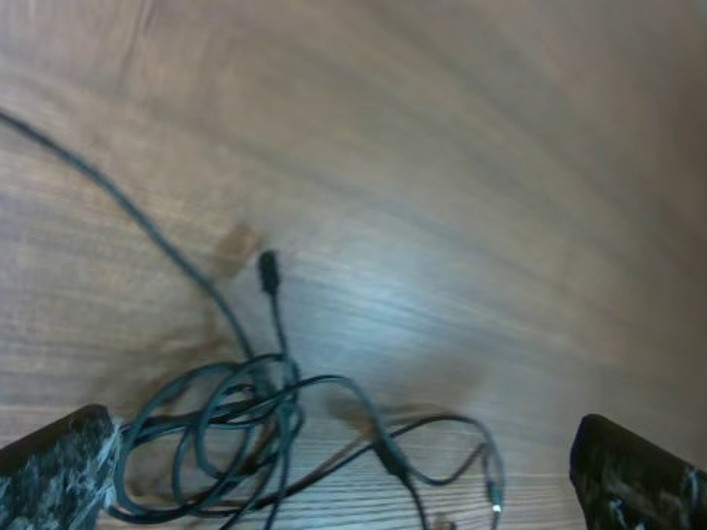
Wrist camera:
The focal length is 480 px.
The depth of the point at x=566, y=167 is forty centimetres.
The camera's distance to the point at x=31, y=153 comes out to nineteen centimetres.
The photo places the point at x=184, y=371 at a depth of twenty-three centimetres.
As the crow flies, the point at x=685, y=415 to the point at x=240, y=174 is seventy-one centimetres.
